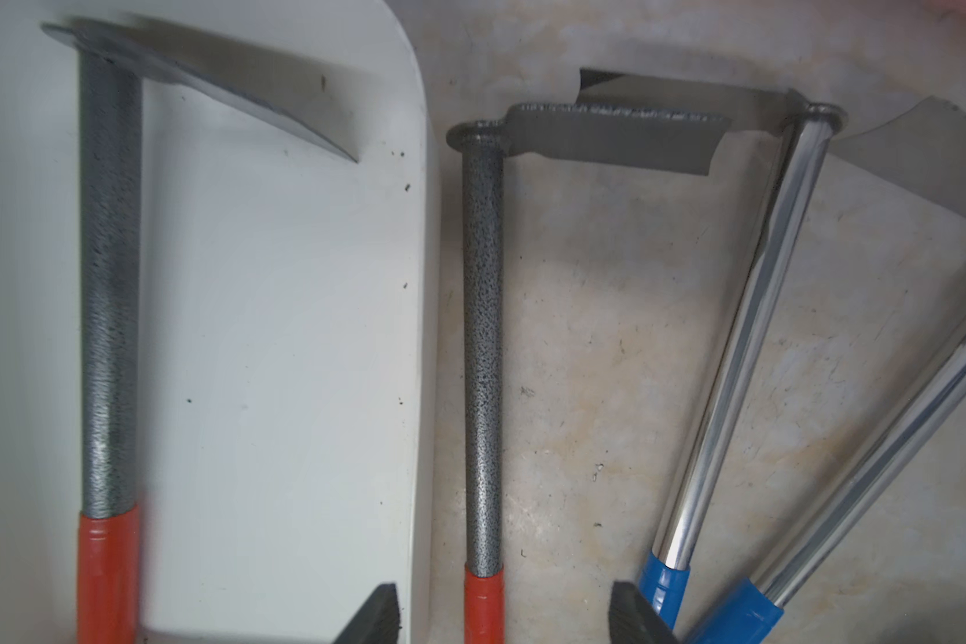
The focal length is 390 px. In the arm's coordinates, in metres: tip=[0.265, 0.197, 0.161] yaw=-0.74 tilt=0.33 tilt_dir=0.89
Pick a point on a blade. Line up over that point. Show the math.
Blade: at (96, 37)
Spot straight below the gripper: (516, 417)
Offset right in the picture ≈ -0.187 m
Offset up in the picture ≈ 0.173 m
Picture right, in the arm's axes = (cos(yaw), sin(yaw)) = (cos(-0.74), sin(-0.74)) = (0.738, -0.674)
Picture up, in the arm's axes = (-sin(yaw), cos(yaw)) = (0.674, 0.738)
Move = offset right × picture right + offset up × picture up = -0.187 × (0.738, -0.674) + 0.173 × (0.674, 0.738) = (-0.021, 0.254) m
New position = tip + move = (0.265, 0.197) + (-0.021, 0.254) = (0.244, 0.451) m
Distance to move = √((-0.021)² + 0.254²) = 0.255 m
Lined up already (within 0.02 m)? 0.255 ≥ 0.02, so no
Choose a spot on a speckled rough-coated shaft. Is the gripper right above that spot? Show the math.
Speckled rough-coated shaft: at (107, 85)
Spot straight below the gripper: (516, 417)
Offset right in the picture ≈ -0.192 m
Offset up in the picture ≈ 0.159 m
Picture right, in the arm's axes = (cos(yaw), sin(yaw)) = (cos(-0.74), sin(-0.74)) = (0.738, -0.674)
Picture up, in the arm's axes = (-sin(yaw), cos(yaw)) = (0.674, 0.738)
Move = offset right × picture right + offset up × picture up = -0.192 × (0.738, -0.674) + 0.159 × (0.674, 0.738) = (-0.035, 0.247) m
New position = tip + move = (0.265, 0.197) + (-0.035, 0.247) = (0.230, 0.444) m
Distance to move = √((-0.035)² + 0.247²) = 0.249 m
Lined up (within 0.02 m)? 0.249 ≥ 0.02, so no
